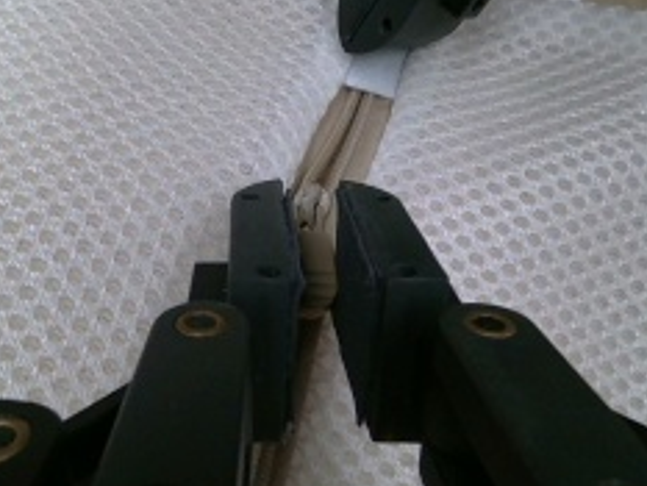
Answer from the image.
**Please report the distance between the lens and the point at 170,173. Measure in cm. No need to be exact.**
12

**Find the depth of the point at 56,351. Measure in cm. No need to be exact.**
11

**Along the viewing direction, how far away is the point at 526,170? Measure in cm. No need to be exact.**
14

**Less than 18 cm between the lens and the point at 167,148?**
Yes

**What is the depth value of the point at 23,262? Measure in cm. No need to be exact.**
11

